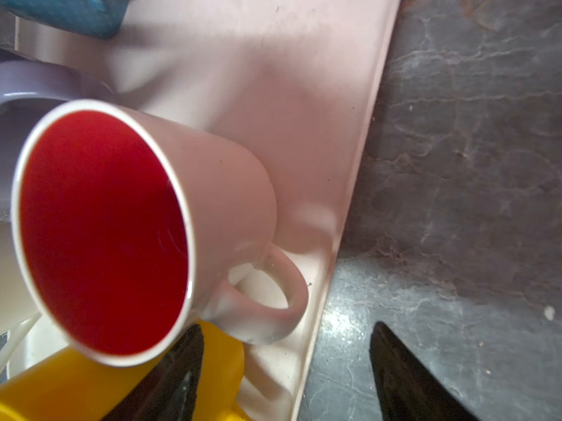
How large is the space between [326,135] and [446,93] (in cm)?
6.1

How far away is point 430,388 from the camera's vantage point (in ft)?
0.210

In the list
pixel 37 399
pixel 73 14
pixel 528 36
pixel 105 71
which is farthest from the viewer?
pixel 105 71

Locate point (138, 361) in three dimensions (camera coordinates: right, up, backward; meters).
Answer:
(-0.049, -0.048, -0.083)

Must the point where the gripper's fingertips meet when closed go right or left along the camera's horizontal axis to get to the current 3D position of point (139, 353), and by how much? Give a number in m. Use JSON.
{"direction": "left", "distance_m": 0.051}

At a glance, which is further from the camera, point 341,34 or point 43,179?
point 341,34

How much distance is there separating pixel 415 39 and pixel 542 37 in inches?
2.04

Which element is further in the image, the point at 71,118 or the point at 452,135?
the point at 452,135

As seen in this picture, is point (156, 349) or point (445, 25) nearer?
point (156, 349)

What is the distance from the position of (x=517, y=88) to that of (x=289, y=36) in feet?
0.378

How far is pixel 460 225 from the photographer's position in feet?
0.394

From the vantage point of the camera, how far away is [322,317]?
0.483 ft

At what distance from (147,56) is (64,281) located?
14.2 centimetres

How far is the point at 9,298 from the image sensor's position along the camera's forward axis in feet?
0.535

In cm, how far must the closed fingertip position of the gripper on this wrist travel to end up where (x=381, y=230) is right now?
7.6

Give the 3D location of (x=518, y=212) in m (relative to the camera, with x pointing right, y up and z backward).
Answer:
(0.114, -0.001, -0.112)

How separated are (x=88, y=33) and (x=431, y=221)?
0.242 meters

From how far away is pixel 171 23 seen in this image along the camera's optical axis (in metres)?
0.154

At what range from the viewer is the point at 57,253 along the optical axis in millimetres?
101

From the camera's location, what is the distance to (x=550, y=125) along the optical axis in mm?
105

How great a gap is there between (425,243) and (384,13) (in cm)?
11.3

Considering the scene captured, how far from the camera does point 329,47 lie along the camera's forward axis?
0.417 ft

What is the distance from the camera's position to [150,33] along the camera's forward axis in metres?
0.160

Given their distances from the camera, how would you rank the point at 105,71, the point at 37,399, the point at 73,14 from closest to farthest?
the point at 37,399
the point at 73,14
the point at 105,71

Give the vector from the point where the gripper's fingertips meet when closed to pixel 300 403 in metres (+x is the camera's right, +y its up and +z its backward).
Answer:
(0.011, -0.069, -0.061)

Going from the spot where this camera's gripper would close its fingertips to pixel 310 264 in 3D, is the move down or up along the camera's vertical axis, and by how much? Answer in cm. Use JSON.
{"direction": "up", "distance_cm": 1.9}

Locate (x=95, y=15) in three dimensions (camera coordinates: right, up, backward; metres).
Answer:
(-0.119, 0.117, -0.151)
